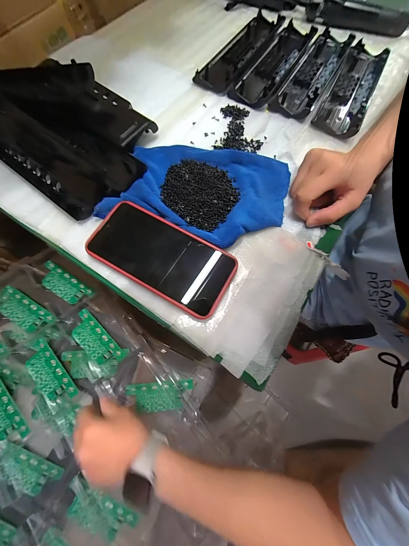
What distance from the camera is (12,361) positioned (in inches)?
17.27

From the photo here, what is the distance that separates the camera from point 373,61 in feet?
1.196

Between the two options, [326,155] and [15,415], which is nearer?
[326,155]

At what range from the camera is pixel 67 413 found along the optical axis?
40.5 centimetres

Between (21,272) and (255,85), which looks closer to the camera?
(255,85)

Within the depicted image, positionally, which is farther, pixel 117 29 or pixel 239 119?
pixel 117 29

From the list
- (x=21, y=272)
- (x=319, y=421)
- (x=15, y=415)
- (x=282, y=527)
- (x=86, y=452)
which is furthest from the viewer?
(x=319, y=421)

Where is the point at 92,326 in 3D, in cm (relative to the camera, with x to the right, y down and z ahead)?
(-24.2, 11.5, 43.8)

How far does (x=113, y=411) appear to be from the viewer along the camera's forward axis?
0.303m

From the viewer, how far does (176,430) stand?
32.31 inches

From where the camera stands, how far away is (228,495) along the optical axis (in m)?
0.224

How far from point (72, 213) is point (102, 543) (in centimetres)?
54.9

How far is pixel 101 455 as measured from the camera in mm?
255

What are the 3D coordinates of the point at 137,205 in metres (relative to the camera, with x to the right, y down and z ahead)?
(-0.082, -0.083, 0.249)

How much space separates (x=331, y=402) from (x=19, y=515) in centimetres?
101.1

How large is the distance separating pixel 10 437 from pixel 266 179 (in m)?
0.641

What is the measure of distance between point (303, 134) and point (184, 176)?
20.1 centimetres

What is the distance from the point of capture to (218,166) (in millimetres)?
286

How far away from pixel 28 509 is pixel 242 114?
767 millimetres

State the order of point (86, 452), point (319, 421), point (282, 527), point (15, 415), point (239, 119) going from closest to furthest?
point (282, 527)
point (86, 452)
point (239, 119)
point (15, 415)
point (319, 421)

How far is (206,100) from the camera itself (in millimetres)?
341

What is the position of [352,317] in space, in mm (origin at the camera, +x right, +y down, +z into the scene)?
(276, 83, 378)

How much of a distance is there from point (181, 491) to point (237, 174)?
389mm
